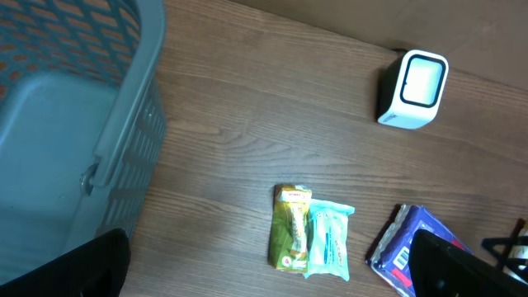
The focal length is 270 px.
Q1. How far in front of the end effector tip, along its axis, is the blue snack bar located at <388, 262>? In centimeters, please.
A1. 23.1 centimeters

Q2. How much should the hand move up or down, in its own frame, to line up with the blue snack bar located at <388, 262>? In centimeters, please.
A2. down: 27.7 centimeters

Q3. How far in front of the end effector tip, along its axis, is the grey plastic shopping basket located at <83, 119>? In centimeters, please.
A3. 33.0 centimeters

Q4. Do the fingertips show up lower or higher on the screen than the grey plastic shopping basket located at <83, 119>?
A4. lower

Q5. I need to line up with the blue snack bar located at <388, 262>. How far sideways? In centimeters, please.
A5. right: 19.7 centimeters

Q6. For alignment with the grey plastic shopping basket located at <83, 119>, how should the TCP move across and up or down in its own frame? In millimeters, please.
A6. left: 289 millimeters and down: 72 millimeters

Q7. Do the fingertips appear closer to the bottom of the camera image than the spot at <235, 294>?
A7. no

